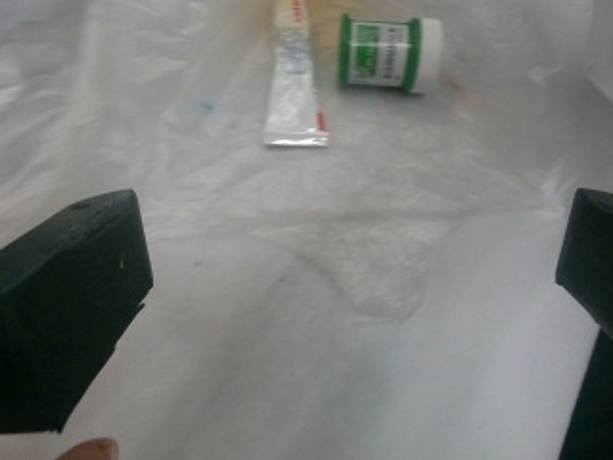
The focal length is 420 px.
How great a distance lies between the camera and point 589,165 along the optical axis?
0.221 m

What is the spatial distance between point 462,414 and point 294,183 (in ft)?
0.420

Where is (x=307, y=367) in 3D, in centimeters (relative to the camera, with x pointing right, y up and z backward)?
(0.1, -5.4, -16.4)

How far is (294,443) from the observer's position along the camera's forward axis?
15.0cm

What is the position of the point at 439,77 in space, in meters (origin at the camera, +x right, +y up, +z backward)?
(0.084, 0.096, -0.256)

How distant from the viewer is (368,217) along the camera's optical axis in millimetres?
200

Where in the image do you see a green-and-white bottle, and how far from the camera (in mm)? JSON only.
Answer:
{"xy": [389, 54], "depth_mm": 223}

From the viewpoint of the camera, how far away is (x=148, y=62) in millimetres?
254

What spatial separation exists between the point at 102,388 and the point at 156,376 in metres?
0.019

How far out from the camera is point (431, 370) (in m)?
0.163

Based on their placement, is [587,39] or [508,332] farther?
[587,39]

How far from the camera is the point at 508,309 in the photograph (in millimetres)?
176

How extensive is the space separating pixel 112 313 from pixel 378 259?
135 millimetres

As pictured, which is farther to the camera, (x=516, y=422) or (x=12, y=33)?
(x=12, y=33)

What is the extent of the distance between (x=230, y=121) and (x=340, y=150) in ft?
0.204

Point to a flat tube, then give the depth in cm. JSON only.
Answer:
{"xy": [295, 87], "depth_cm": 24.1}

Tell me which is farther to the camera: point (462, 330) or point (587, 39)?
point (587, 39)

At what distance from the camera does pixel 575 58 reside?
26.7cm

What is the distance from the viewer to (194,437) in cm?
15.1
